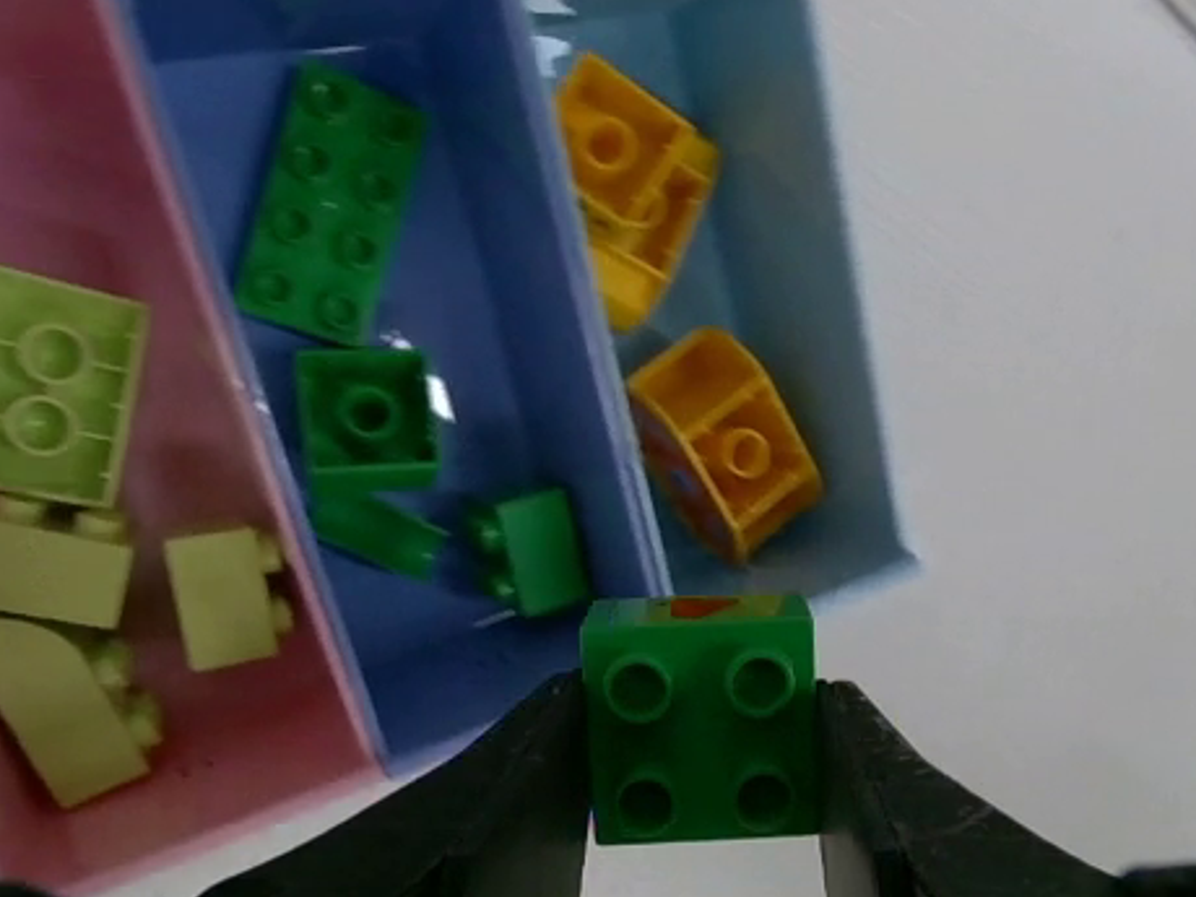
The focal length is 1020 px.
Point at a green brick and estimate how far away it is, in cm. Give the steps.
Pixel: (695, 679)
Edge pixels: (695, 600), (705, 839)
Size in the image = √((705 − 695)² + (839 − 600)²) = 239 px
Real size ≈ 3.2 cm
Distance from the camera = focal length × real size ÷ size in the image = 1020 × 3.2 ÷ 239 = 13.7 cm
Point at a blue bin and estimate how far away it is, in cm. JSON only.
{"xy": [487, 287], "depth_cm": 28.2}
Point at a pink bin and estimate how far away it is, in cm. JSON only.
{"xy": [32, 152], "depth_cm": 23.0}
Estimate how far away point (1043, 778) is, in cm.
42.8
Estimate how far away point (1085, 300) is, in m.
0.39
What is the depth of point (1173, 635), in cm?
45.1
